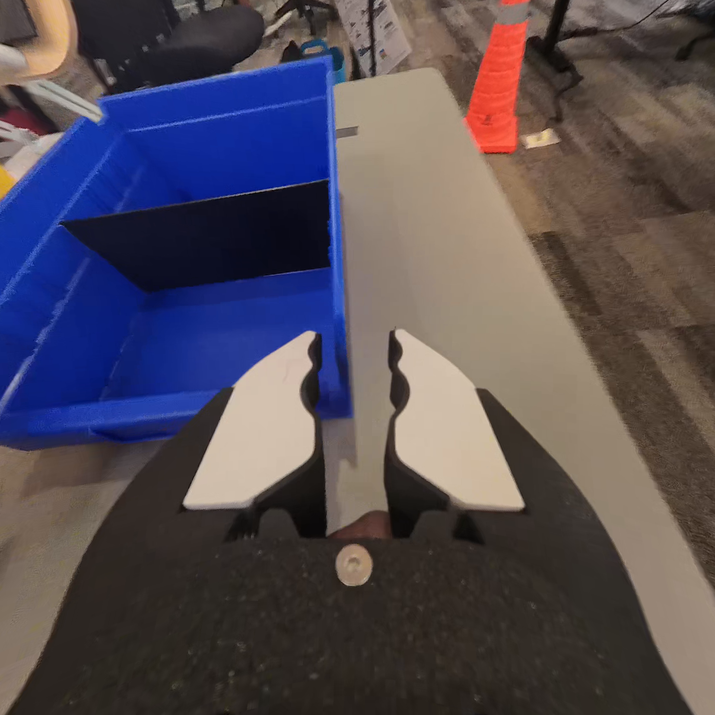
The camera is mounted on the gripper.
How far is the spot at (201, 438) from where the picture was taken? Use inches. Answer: The spot at (201, 438) sits about 3.0 inches away.
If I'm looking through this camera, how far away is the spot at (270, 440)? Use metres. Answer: About 0.076 metres from the camera.
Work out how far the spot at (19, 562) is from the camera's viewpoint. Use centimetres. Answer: The depth is 17.5 centimetres.
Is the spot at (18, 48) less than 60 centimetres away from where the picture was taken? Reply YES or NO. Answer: YES
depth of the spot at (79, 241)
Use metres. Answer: Estimated at 0.227 metres.
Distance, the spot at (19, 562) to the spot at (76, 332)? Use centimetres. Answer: Best guess: 14.4 centimetres.
